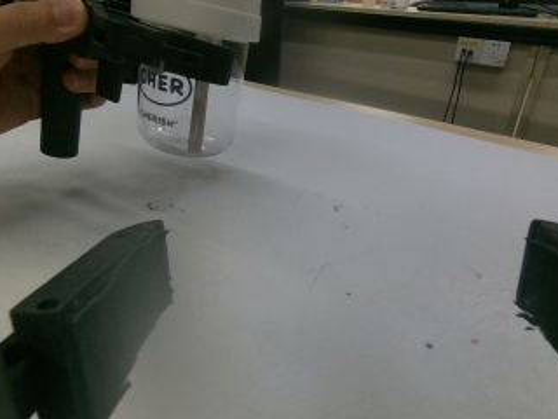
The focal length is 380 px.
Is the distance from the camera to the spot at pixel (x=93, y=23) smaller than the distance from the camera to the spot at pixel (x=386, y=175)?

yes

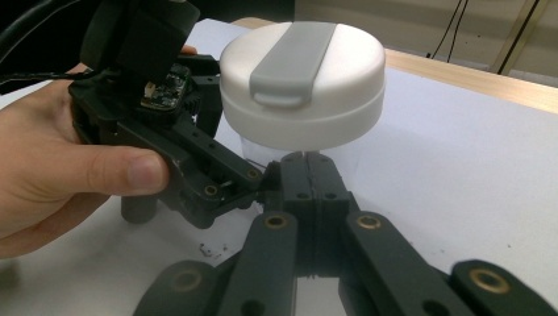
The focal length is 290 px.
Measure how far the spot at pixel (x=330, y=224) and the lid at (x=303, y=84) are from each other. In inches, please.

2

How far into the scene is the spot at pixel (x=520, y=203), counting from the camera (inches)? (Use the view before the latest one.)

11

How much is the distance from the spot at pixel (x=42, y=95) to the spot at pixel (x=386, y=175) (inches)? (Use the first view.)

10

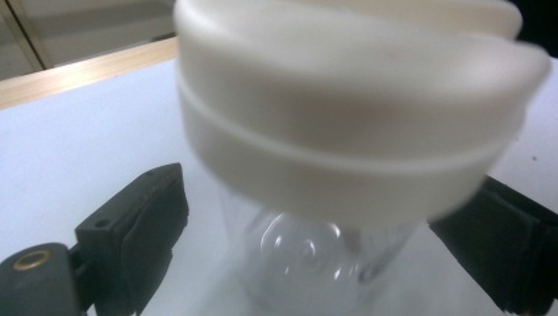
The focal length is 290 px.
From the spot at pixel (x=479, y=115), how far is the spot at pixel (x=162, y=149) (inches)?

10

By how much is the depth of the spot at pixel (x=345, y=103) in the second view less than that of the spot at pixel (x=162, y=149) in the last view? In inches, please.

3

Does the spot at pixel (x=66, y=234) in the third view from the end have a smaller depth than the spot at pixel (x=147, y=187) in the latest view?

no

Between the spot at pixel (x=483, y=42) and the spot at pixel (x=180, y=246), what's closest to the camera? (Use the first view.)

spot at pixel (x=180, y=246)

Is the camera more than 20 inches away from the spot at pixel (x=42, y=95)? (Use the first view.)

no

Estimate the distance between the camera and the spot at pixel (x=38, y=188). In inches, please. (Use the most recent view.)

6

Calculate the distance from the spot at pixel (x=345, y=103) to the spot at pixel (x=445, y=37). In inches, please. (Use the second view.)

56

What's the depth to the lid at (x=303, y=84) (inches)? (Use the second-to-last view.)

4

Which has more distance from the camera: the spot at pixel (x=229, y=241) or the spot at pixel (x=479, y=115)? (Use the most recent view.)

spot at pixel (x=479, y=115)

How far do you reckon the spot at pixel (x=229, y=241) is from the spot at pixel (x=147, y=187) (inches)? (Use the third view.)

3

